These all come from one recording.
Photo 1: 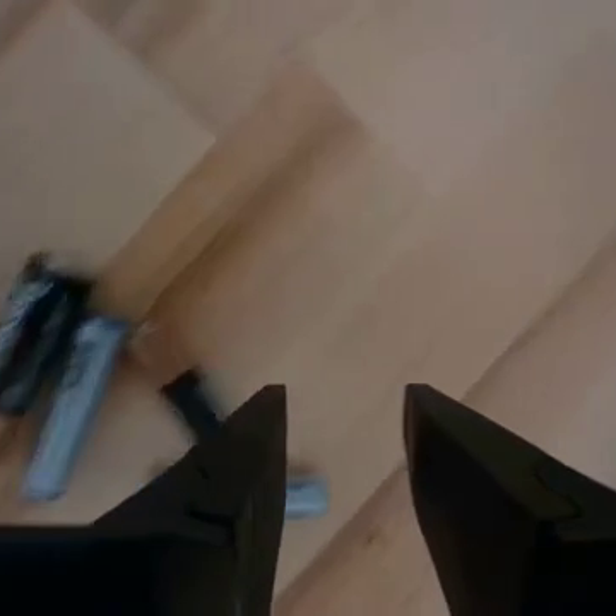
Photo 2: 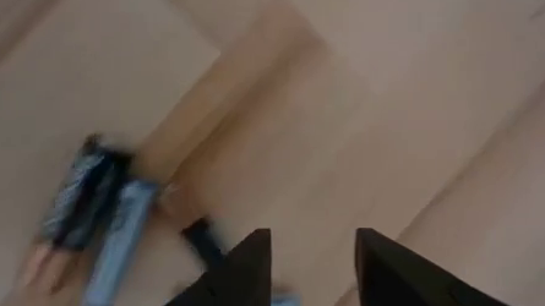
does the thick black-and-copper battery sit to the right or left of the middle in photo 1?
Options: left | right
left
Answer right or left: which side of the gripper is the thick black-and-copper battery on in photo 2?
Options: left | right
left
